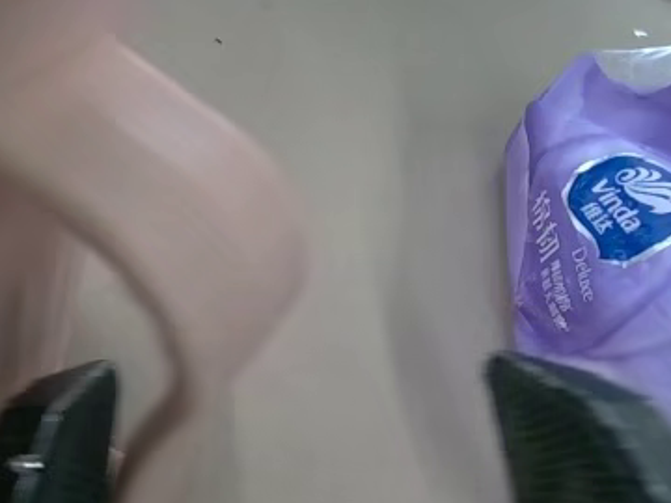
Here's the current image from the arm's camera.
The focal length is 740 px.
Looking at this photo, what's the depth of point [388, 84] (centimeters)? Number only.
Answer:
23.5
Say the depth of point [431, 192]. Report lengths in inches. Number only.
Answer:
8.2
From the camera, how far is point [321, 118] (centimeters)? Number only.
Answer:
21.2
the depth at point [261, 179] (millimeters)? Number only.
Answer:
80
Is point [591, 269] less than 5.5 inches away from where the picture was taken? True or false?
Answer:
false
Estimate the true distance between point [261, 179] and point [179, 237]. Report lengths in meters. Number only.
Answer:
0.014
